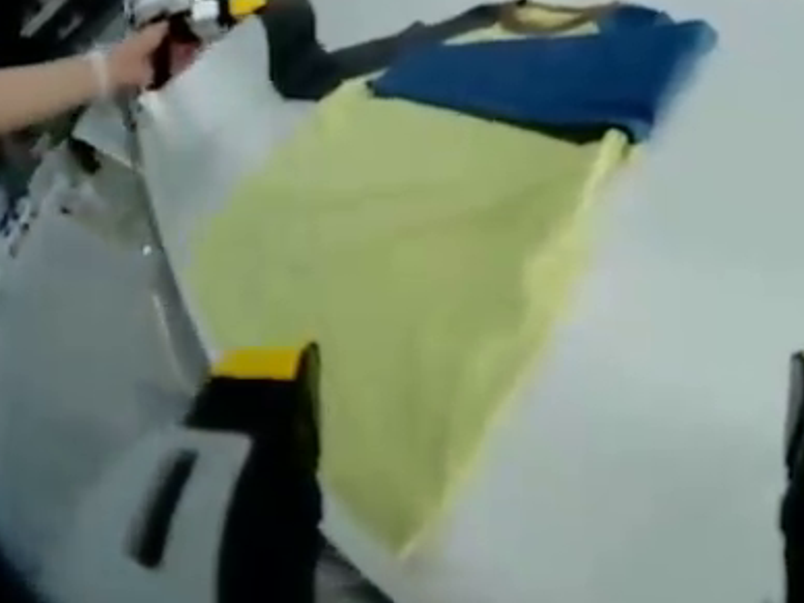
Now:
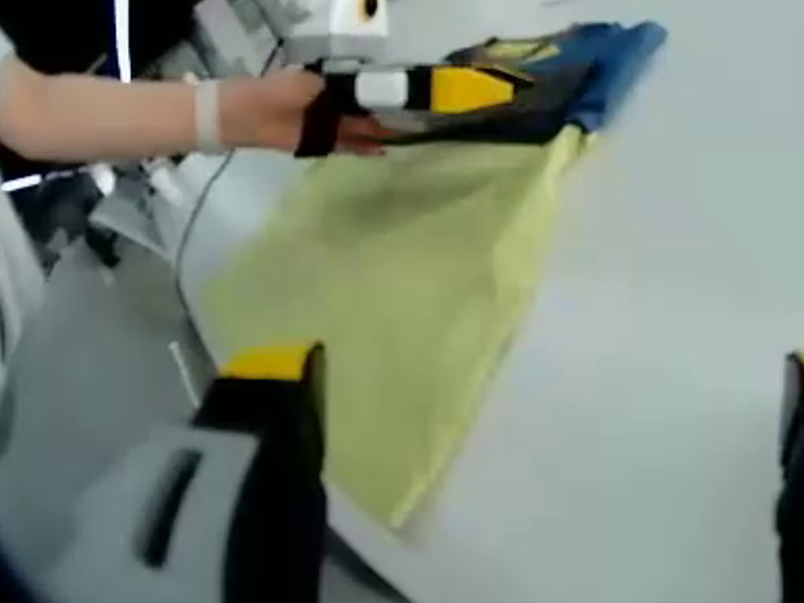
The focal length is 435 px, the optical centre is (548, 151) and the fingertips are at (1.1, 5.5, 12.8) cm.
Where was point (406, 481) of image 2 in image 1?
[415, 503]
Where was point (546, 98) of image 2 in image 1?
[586, 89]
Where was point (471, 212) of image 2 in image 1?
[499, 208]
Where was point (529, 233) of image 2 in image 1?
[563, 240]
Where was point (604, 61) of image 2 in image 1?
[651, 58]
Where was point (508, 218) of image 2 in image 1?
[541, 220]
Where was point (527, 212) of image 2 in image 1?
[562, 217]
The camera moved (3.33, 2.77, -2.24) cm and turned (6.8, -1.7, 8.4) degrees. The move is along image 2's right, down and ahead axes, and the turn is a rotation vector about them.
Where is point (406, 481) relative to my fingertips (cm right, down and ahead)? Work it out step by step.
Same point in image 1: (415, 503)
Lens distortion: too large to triangulate
Depth ≈ 13.8 cm
Right of the camera ≈ -6.0 cm
Down from the camera ≈ 14.0 cm
From the fingertips = (right, down, depth) - fingertips = (-6.0, 14.0, 13.8) - (1.1, 5.5, 12.8) = (-7.1, 8.5, 1.0) cm
Would closing now pinch that exact spot? no
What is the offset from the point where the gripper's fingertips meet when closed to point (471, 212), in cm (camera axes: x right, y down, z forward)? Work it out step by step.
Same point in image 1: (499, 208)
Lens distortion: small
With the camera's turn undone = (499, 208) rotated by (-6.8, 1.7, -8.4) degrees = (524, 267)
Disparity in y = 267 - 212 = 55 px
Pixels from centre = 267 - 151 = 116 px
Depth = (focal length × move down - pixels from centre × move ahead) / disparity = (435 × 2.77 - 116 × (-2.24)) / 55 = (1204.95 - (-259.84)) / 55 = 1464.79 / 55 = 26.6 cm
Right of the camera = (x - centre x) × depth / focal length = (471 - 548) × 26.6 / 435 = -4.7 cm
Down from the camera = (y - centre y) × depth / focal length = (212 - 151) × 26.6 / 435 = 3.7 cm
From the fingertips = (right, down, depth) - fingertips = (-4.7, 3.7, 26.6) - (1.1, 5.5, 12.8) = (-5.8, -1.8, 13.8) cm
Would closing now pinch that exact spot? no
